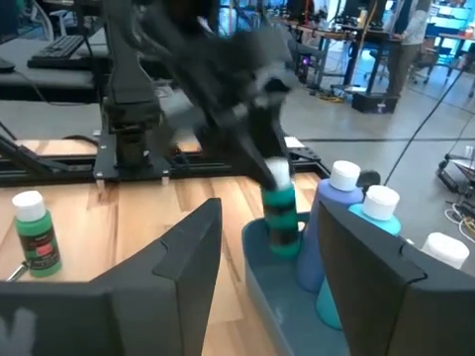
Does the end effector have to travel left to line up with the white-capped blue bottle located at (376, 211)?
No.
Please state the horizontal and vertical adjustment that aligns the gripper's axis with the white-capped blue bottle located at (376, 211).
Right by 107 mm, down by 72 mm.
